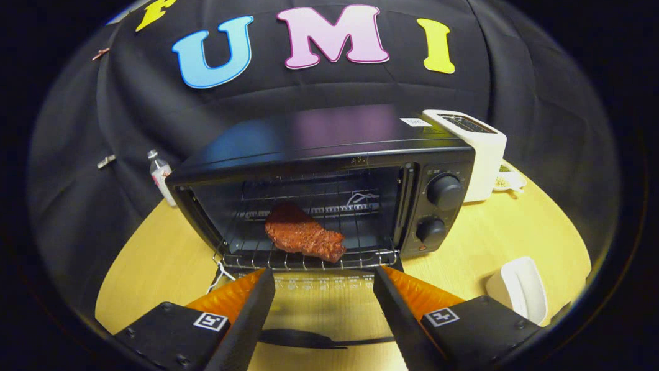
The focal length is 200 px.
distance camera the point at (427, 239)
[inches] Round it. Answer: About 8 inches.
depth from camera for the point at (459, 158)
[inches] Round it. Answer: About 6 inches.
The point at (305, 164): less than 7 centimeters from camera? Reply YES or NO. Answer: NO.
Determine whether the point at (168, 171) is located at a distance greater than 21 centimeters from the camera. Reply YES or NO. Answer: YES.
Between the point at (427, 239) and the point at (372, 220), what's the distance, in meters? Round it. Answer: About 0.10 meters.
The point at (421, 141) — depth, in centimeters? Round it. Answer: About 17 centimeters.
